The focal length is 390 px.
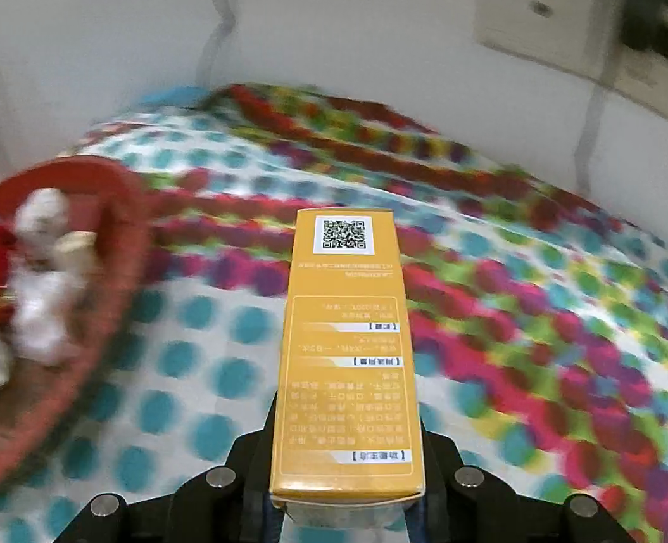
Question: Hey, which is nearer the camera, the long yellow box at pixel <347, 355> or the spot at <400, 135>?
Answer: long yellow box at pixel <347, 355>

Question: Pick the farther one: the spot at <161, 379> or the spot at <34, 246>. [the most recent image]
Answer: spot at <34, 246>

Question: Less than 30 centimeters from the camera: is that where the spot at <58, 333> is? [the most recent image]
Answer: yes

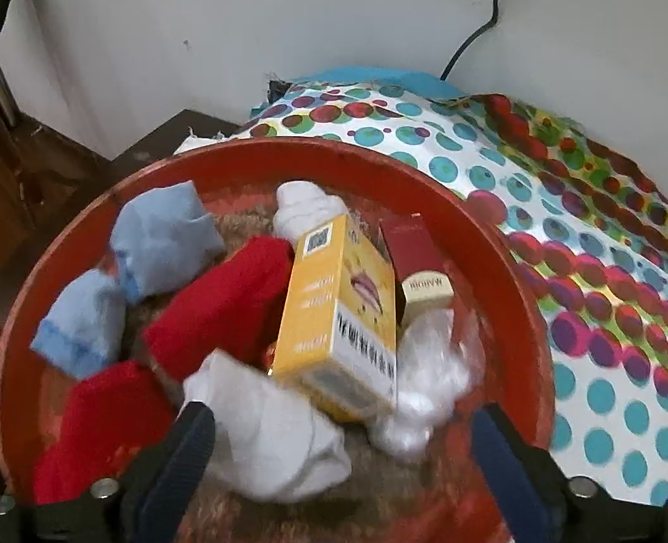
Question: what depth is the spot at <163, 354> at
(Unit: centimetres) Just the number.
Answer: 15.9

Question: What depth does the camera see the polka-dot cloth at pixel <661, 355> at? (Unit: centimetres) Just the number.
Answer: 20.8

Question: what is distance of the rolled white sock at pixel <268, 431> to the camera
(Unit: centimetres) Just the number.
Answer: 13.5

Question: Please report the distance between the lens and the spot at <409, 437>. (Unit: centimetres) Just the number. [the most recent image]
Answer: 16.7

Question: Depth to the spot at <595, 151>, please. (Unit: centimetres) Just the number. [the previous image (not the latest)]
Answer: 25.9

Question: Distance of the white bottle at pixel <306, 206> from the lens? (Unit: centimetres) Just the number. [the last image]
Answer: 23.5

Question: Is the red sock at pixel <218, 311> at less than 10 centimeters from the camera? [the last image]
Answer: no

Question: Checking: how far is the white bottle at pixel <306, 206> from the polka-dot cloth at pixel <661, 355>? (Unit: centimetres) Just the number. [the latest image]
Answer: 27.9

